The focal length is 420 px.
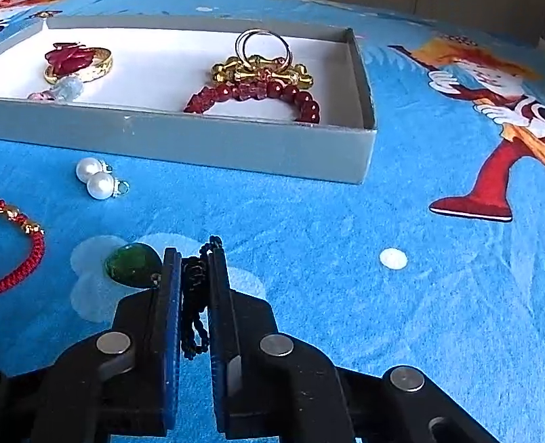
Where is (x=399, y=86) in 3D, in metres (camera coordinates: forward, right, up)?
(0.318, 0.107, 0.105)

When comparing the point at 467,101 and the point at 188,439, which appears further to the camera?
the point at 467,101

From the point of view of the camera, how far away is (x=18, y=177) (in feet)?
0.66

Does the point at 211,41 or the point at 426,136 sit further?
the point at 211,41

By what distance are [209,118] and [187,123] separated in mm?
12

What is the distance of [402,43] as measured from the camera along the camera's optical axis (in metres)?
0.41

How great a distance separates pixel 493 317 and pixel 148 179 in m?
0.18

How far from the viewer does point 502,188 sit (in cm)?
22.6

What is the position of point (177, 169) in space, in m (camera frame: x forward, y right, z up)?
(0.218, -0.051, 0.028)

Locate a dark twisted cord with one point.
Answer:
(196, 302)

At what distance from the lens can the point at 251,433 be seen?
0.218 feet

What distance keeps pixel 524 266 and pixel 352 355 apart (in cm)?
10.5

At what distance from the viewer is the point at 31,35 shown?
31.4cm

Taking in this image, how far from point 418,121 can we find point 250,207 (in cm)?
15.0

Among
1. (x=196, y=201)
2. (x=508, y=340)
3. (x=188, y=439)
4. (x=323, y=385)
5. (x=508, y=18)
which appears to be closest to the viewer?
(x=323, y=385)

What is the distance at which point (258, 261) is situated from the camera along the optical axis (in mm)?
176

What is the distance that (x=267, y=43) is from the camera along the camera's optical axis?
331 millimetres

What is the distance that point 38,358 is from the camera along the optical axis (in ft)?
0.42
